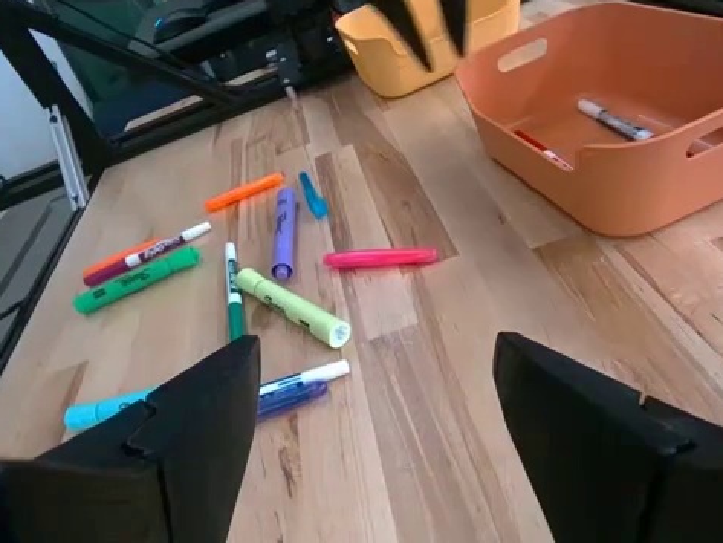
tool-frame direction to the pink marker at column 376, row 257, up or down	Down
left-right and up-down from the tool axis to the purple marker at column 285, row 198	6 centimetres left, then 5 centimetres down
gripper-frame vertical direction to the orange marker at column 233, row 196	Down
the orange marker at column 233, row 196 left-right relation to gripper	Left
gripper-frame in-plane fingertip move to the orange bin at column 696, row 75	25 centimetres right, then 6 centimetres up
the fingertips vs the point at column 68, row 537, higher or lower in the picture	Higher
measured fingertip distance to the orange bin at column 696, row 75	38 centimetres
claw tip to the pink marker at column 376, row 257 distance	26 centimetres
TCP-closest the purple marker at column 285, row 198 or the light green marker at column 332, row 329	The light green marker
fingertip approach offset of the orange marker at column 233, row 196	42 centimetres
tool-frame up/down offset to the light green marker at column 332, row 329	10 centimetres down
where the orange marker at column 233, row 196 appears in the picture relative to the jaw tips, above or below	Above
